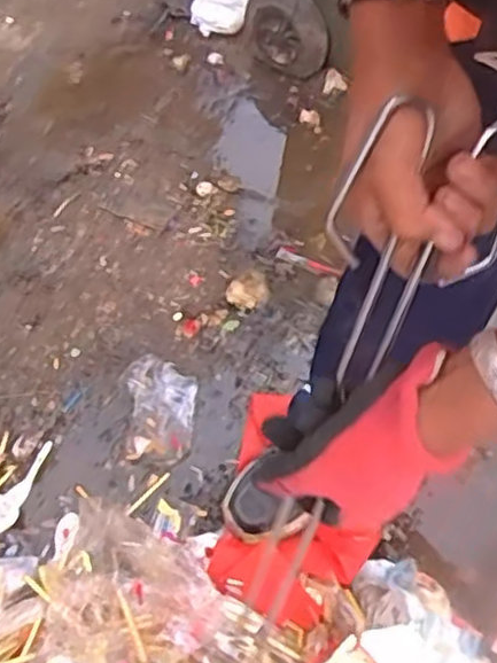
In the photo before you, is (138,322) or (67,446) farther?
(138,322)

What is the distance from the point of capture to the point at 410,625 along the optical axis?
2.747ft

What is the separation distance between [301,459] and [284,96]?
129.4 cm

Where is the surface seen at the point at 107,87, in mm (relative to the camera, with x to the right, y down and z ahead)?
(-301, -518, 1615)

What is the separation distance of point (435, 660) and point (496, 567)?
176 millimetres

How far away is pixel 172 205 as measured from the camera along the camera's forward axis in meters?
1.402

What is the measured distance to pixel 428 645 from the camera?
2.726 ft

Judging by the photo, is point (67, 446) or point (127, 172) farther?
point (127, 172)

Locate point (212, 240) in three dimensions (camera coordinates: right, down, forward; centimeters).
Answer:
(-6.3, -16.1, 134.4)

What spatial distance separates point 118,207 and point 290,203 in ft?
1.048

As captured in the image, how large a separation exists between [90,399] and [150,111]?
2.260ft

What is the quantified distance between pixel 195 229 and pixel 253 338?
26.5cm

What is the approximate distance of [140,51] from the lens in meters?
1.712

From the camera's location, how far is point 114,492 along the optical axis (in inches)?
41.72

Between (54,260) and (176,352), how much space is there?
32.1 centimetres

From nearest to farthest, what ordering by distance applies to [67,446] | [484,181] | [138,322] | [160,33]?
[484,181] < [67,446] < [138,322] < [160,33]

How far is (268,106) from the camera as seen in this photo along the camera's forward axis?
159.6cm

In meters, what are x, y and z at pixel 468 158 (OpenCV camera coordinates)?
(0.111, -0.087, 0.386)

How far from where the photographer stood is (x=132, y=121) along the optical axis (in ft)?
5.059

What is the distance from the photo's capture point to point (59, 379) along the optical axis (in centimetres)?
117.4

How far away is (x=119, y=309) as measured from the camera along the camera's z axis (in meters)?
1.252

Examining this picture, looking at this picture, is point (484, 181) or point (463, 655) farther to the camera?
point (463, 655)

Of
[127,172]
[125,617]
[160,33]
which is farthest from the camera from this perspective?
[160,33]
